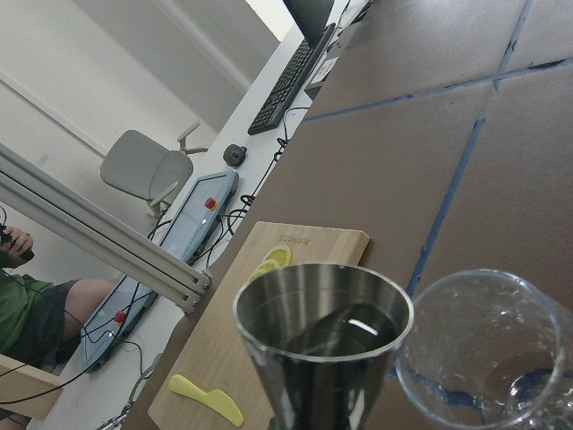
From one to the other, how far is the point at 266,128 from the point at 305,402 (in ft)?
3.646

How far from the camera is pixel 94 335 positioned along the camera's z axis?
1116 mm

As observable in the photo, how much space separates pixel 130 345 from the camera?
1012 millimetres

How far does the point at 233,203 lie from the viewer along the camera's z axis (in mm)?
1071

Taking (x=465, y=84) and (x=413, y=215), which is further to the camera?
(x=465, y=84)

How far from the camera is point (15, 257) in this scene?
1.283 metres

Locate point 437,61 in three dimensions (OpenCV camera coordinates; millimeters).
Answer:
(232, -241, 641)

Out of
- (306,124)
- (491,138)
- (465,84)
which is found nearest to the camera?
(491,138)

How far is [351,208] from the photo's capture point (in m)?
0.574

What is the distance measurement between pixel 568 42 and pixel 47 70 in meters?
2.472

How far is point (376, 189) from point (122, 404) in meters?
0.709

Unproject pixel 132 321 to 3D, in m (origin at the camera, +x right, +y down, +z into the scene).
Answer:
(-0.386, 0.259, 1.039)

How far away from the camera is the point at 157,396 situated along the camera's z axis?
59.4 cm

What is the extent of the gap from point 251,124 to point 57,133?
5.081ft

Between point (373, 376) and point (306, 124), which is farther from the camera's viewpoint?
point (306, 124)

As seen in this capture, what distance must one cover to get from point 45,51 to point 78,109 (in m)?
0.333

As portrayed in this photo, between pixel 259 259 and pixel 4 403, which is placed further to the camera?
pixel 4 403

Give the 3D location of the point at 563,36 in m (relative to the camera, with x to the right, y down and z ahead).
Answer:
(0.330, -0.216, 0.493)

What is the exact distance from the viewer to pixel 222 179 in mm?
1141

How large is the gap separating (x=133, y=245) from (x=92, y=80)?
2139 millimetres

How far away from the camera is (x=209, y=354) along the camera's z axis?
22.32 inches

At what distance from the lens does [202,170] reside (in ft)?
4.543

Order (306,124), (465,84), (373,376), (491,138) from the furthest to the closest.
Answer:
(306,124) → (465,84) → (491,138) → (373,376)
